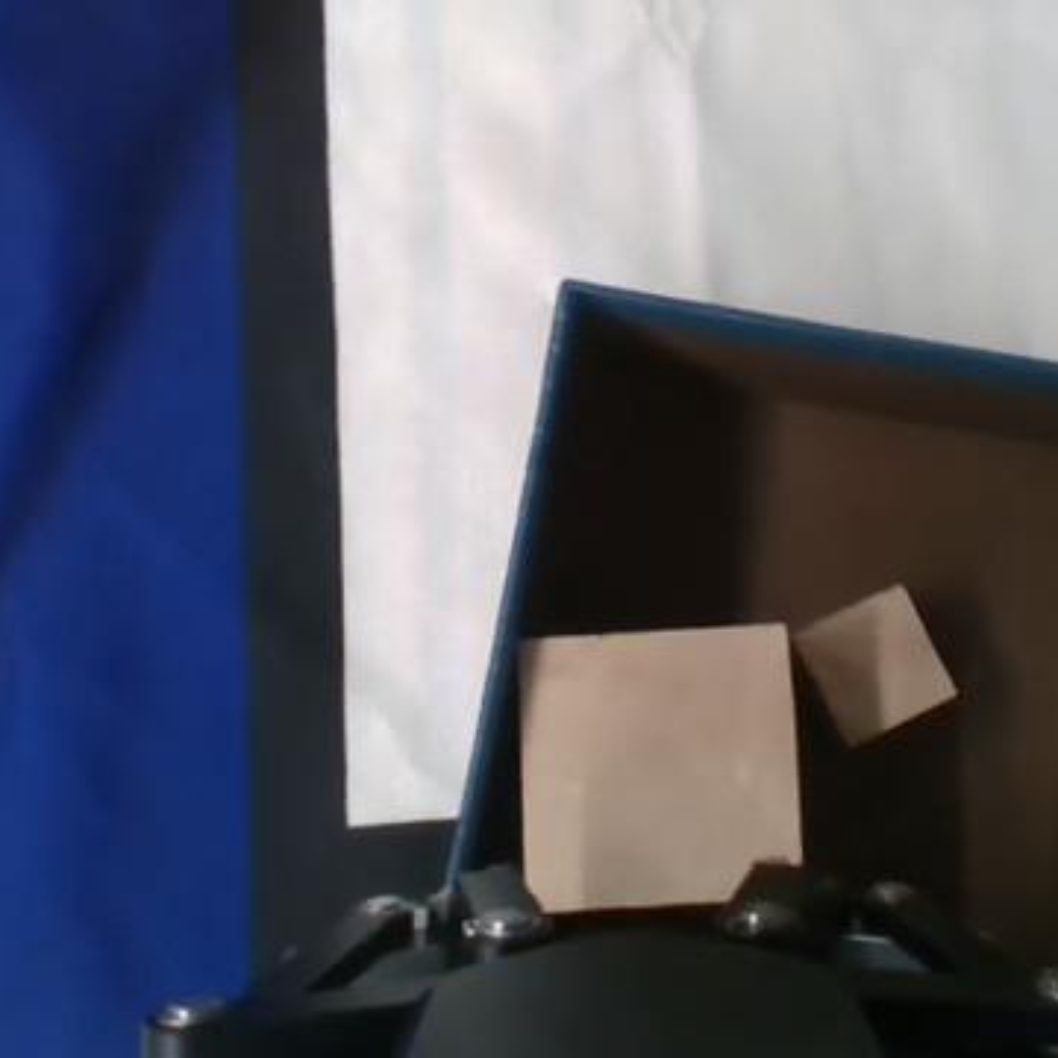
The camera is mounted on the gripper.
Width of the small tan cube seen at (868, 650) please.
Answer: 2.9 cm
